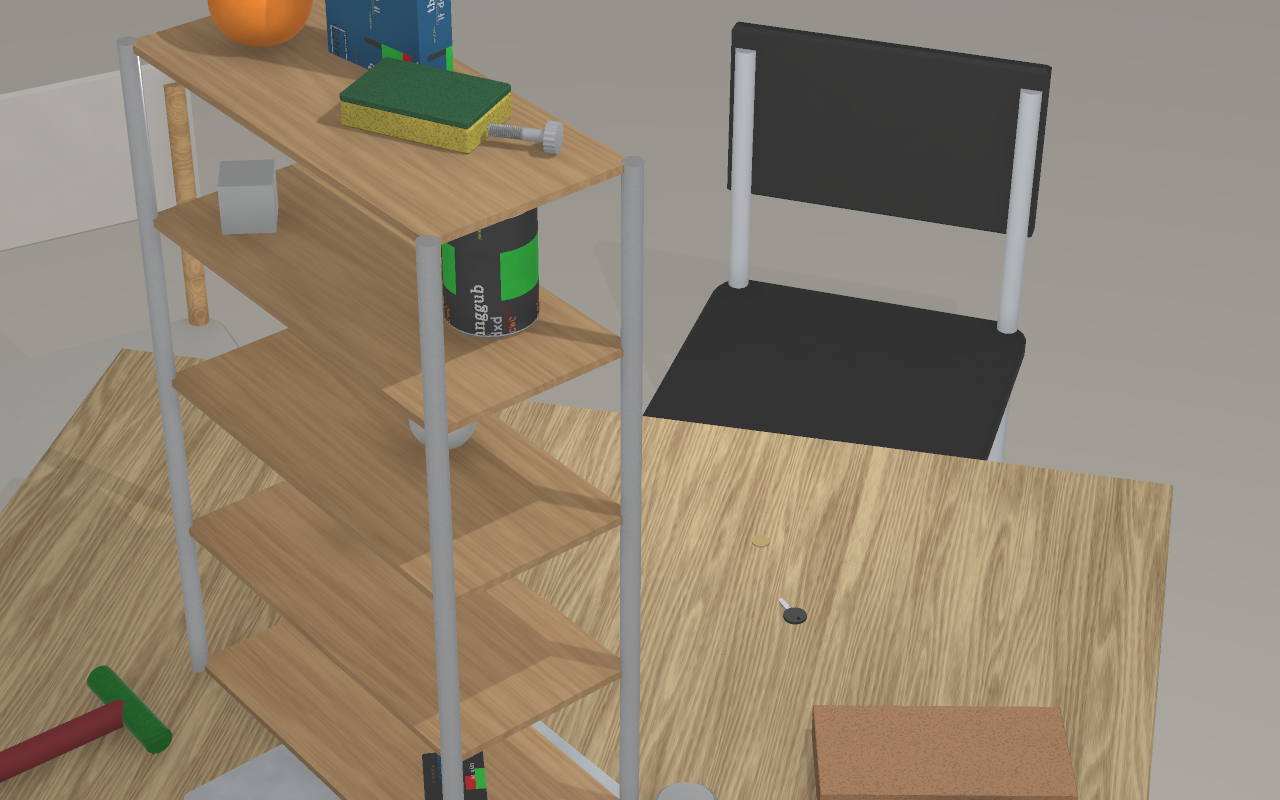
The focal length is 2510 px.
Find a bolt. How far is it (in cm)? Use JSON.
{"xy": [532, 134], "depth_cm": 182.6}
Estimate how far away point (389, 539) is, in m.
1.967
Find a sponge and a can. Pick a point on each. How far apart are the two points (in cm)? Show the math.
Sponge: pixel (425, 104), depth ~ 183.8 cm
Can: pixel (493, 278), depth ~ 188.4 cm
Offset in the image plane ~ 13.4 cm
Depth offset = 188.4 - 183.8 = 4.6 cm
Total distance = sqrt(offset in the image plane**2 + depth offset**2) = sqrt(13.4**2 + 4.6**2) = 14.2 cm
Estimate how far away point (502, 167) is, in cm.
181.5
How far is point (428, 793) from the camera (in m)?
2.185
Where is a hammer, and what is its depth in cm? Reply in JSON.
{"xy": [91, 726], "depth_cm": 223.6}
